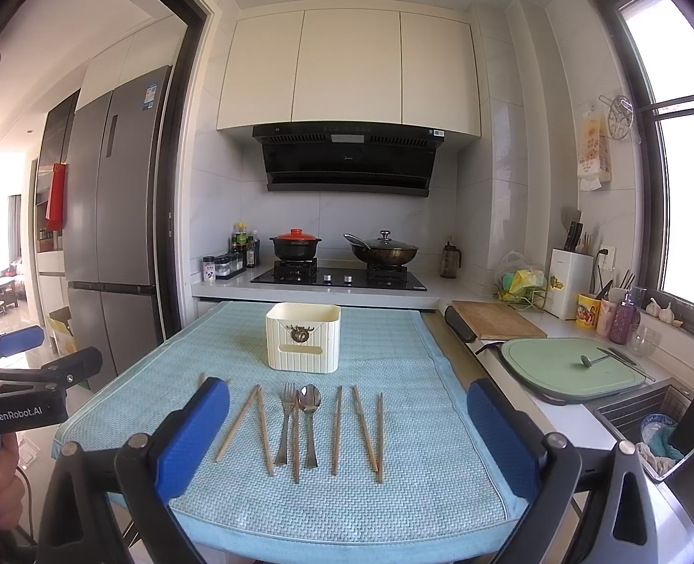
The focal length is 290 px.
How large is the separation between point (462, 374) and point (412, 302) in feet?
1.578

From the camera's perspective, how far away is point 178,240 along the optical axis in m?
1.012

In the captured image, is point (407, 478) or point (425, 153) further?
point (425, 153)

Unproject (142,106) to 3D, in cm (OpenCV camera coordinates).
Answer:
(-94.4, -82.9, 90.2)

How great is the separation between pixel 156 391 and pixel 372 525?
488 millimetres

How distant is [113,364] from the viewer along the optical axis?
117.5 centimetres

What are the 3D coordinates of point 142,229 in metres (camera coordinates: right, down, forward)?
(-0.887, -0.236, 1.016)

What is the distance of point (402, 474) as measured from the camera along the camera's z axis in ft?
1.111

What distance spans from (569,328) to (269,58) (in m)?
1.723

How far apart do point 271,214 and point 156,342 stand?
95.0cm

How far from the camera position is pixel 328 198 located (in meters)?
1.592

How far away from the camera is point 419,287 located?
48.75 inches

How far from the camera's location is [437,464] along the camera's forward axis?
35.6cm

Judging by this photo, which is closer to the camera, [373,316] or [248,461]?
[248,461]

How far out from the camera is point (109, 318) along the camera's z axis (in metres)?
1.117

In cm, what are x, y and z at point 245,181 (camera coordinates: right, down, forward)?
(-60.2, -60.1, 158.0)

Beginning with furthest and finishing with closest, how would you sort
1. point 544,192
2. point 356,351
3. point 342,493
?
point 544,192, point 356,351, point 342,493

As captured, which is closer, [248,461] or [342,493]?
[342,493]

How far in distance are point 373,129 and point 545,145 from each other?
757 millimetres

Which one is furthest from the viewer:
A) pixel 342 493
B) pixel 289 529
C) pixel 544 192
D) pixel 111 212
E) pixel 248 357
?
pixel 111 212

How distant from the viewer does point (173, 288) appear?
3.432 feet

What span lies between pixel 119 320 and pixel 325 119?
1.388 m

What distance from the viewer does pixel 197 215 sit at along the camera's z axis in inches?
44.60
